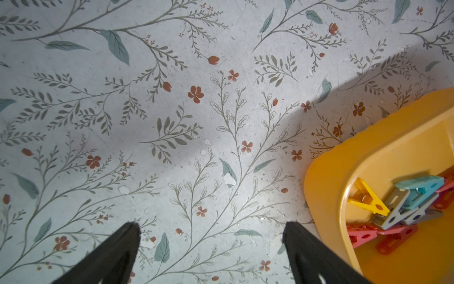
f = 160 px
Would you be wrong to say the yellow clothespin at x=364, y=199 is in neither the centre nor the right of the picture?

yes

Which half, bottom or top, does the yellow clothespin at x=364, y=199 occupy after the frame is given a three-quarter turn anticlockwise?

bottom

